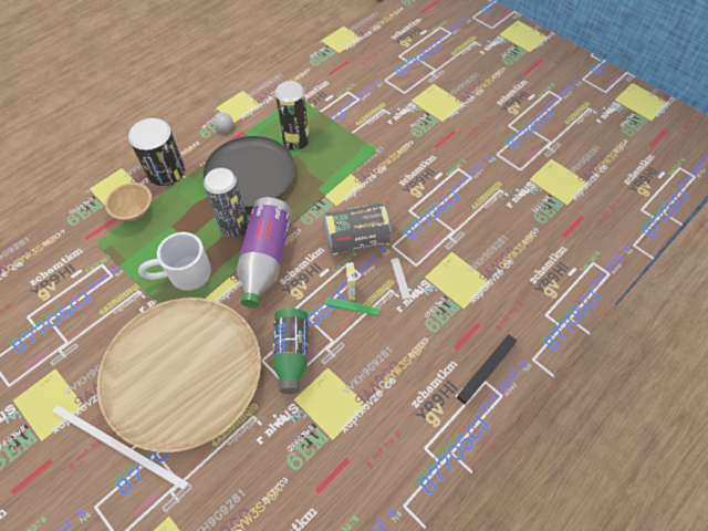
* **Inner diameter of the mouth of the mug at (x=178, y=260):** 0.065 m
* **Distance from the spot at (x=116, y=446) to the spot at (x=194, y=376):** 0.144 m
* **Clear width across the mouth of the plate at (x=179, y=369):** 0.240 m
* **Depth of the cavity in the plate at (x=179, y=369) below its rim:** 0.016 m
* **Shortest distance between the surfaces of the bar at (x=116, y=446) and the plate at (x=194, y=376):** 0.014 m
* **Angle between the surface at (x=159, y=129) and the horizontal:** 1 degree
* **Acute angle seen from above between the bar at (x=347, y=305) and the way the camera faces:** 76 degrees
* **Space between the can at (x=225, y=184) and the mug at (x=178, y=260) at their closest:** 0.054 m
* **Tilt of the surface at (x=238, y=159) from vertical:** 90 degrees
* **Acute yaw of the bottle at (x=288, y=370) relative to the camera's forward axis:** 2 degrees
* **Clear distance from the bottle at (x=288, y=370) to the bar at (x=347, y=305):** 0.043 m
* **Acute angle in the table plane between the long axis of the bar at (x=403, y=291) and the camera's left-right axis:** 77 degrees
